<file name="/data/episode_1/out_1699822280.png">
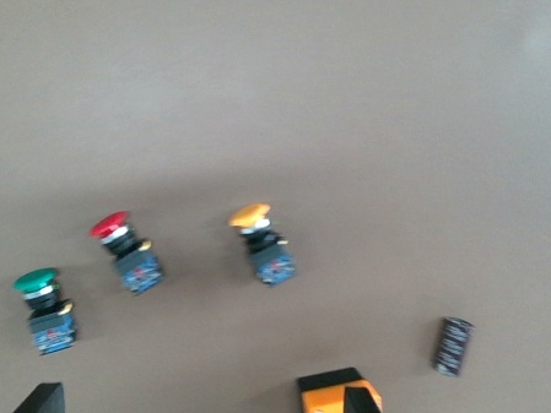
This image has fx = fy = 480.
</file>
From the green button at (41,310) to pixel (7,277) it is 4.9 centimetres.
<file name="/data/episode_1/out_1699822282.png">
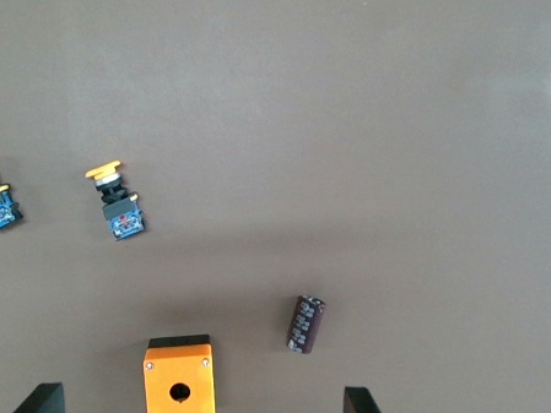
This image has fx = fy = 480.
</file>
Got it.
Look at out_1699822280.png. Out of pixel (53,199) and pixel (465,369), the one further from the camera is pixel (465,369).
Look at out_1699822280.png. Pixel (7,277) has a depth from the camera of 45.0 centimetres.
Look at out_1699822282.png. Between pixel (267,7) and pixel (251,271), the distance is 29.2 centimetres.
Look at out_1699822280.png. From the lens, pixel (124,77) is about 44.5 centimetres away.
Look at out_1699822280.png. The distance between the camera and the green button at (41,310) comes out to 44.5 centimetres.
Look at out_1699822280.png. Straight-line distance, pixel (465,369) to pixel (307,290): 22.8 centimetres.
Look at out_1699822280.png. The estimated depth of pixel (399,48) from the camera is 49.8 centimetres.
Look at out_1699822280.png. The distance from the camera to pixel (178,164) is 46.9 centimetres.
